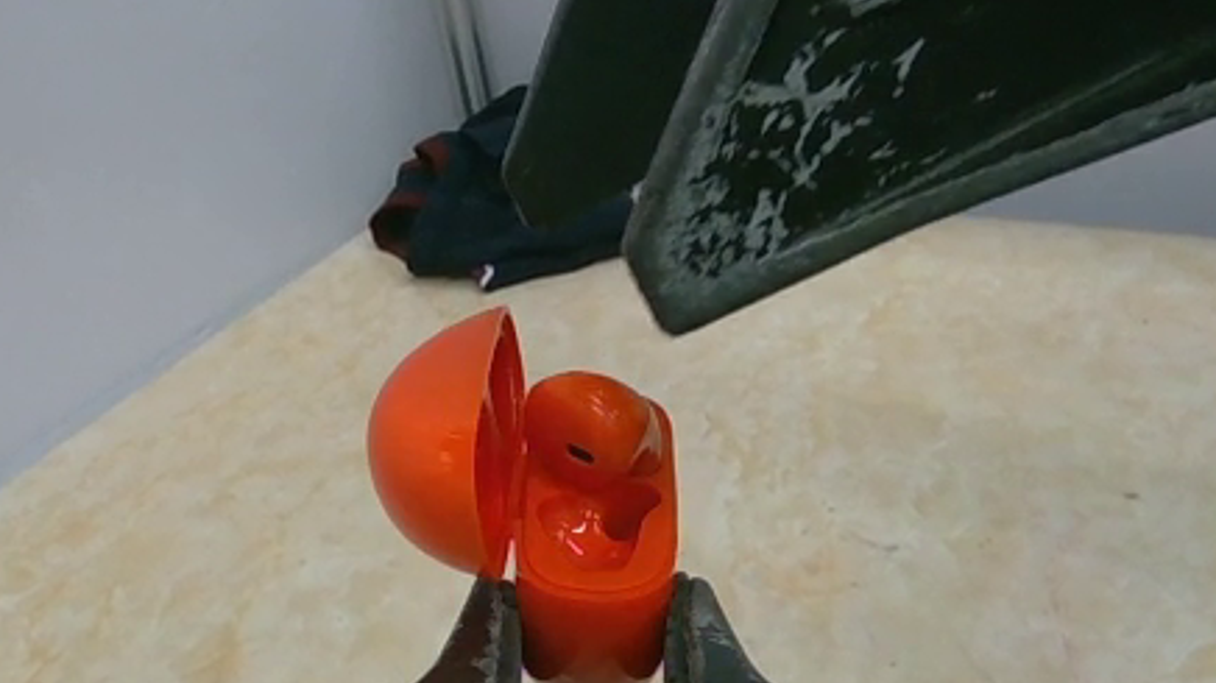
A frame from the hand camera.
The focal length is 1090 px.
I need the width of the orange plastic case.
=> 48 mm
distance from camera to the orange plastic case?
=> 138 mm
